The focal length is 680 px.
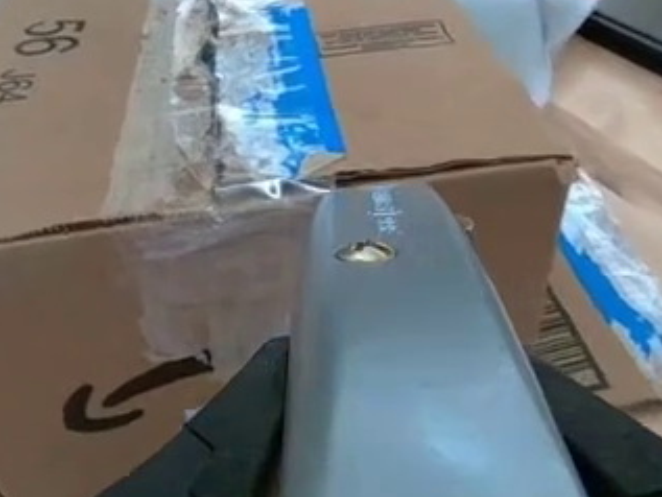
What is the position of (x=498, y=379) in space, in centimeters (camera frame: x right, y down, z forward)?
(1.8, 1.4, 7.5)

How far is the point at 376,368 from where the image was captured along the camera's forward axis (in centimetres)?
7.7

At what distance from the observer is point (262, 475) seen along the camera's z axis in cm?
6.5

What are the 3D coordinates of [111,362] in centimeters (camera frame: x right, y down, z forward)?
(-7.0, 3.6, 21.6)

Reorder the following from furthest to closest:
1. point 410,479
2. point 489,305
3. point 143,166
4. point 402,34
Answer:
point 402,34
point 143,166
point 489,305
point 410,479

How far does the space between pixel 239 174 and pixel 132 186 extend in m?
0.031

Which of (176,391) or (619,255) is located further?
(619,255)

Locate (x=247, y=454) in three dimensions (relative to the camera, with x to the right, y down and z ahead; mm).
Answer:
(-8, 21, 68)

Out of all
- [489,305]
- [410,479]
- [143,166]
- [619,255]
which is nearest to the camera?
[410,479]

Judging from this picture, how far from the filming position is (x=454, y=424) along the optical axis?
69 mm

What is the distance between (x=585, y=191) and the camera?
1.393 ft

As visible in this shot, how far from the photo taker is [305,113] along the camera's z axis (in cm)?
22.5

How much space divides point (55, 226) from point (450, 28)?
172mm

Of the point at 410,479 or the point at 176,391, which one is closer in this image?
the point at 410,479

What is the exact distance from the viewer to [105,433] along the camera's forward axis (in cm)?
23.5

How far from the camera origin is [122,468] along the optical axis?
0.818 ft

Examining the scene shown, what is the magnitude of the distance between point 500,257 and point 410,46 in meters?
0.095

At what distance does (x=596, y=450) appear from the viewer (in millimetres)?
69

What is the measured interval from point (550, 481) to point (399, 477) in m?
0.014

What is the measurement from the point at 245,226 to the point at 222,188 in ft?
0.043

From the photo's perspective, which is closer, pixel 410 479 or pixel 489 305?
pixel 410 479

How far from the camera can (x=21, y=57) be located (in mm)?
272
